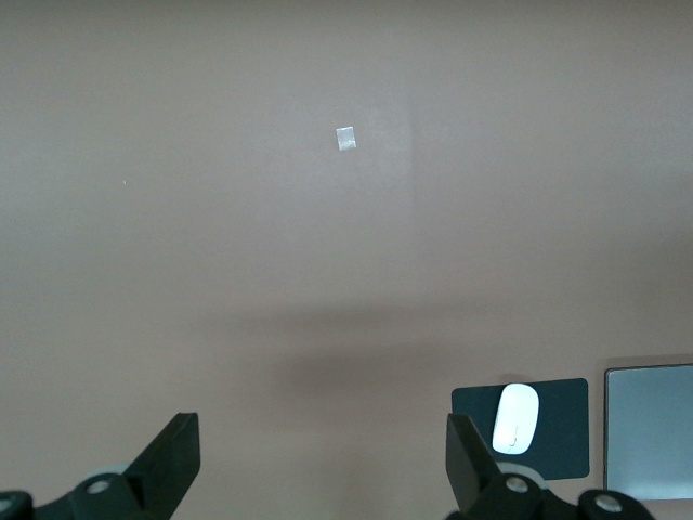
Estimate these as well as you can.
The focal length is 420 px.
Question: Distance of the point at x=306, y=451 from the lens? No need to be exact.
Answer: 26 in

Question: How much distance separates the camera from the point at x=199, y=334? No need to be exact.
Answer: 25 in

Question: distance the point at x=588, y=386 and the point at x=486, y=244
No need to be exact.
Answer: 11 in

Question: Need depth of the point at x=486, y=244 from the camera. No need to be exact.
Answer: 24 in

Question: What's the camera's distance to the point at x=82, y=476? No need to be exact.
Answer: 26 in

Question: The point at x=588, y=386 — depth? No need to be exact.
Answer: 25 in

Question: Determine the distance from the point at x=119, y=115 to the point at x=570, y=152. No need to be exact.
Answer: 25 in

